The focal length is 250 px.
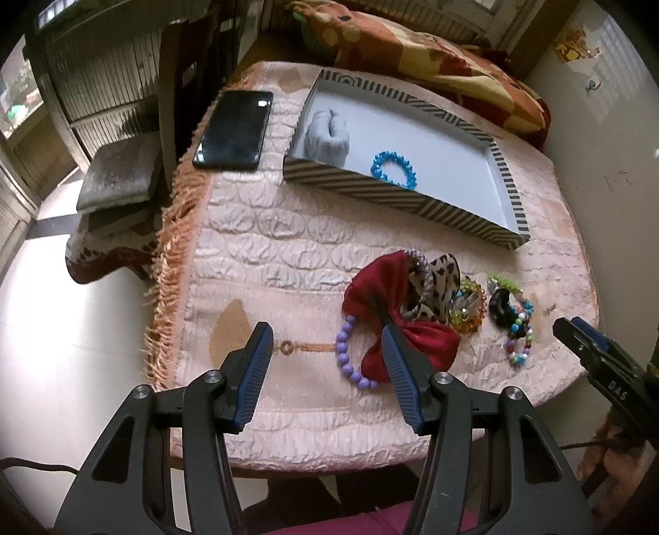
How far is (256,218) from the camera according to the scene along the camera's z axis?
222 mm

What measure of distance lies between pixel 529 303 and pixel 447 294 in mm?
194

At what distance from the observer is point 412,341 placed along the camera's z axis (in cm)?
17.7

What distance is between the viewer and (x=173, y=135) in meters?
0.351

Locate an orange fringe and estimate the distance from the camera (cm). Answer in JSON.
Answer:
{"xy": [164, 288], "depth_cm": 18.2}

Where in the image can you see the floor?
(61,350)

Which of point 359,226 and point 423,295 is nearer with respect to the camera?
point 423,295

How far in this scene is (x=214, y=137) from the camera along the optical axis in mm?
243

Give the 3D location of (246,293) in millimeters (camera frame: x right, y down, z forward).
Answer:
(-64, 19, 197)

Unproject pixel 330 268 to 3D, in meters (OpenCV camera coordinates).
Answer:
(0.003, -0.001, 0.224)

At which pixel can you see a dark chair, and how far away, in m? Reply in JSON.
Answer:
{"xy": [181, 82], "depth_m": 0.271}

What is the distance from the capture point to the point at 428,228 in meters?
0.265

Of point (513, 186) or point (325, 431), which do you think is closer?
point (325, 431)

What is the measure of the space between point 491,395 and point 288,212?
0.697 feet

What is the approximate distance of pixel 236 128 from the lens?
0.832 feet

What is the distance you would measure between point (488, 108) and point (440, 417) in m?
0.607

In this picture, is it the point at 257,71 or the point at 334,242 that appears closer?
the point at 334,242

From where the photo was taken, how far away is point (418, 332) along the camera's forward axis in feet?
0.588

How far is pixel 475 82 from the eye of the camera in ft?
1.110

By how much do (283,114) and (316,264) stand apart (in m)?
0.215
